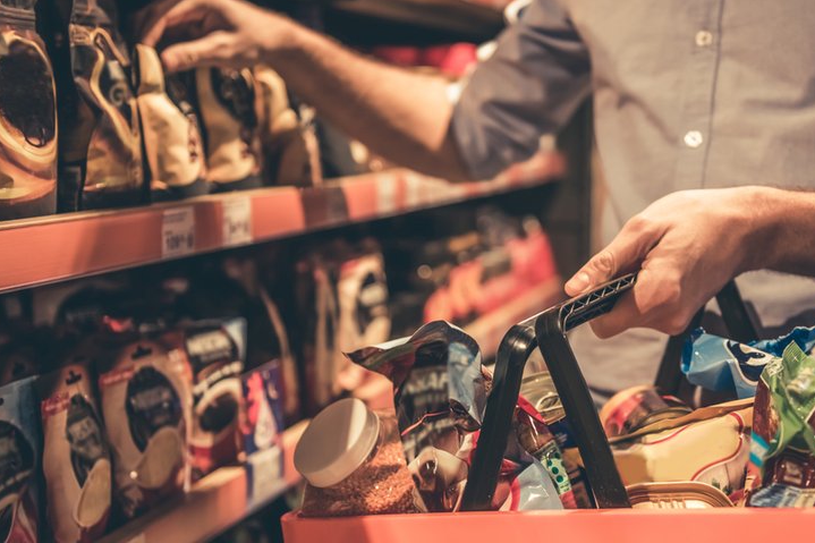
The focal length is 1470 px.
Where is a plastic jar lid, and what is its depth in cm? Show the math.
Position in the image: (336, 442)
Opposite edges: (305, 478), (366, 406)
Size in pixels = sqrt((366 - 305)^2 + (478 - 406)^2) = 94 px
Real size: about 7.1 cm
Depth = focal length * real size / size in pixels = 1470 * 7.1 / 94 = 111.0 cm
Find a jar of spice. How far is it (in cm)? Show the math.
Position in the image: (354, 464)
Opposite edges: (313, 418), (398, 512)
Size in pixels = sqrt((398 - 313)^2 + (512 - 418)^2) = 127 px
Real size: about 9.5 cm
Depth = focal length * real size / size in pixels = 1470 * 9.5 / 127 = 110.0 cm
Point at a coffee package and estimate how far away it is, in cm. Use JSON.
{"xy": [93, 99], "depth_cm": 138.0}
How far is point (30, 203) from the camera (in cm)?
130.2
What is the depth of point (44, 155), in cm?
131.8
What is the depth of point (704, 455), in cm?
110.8
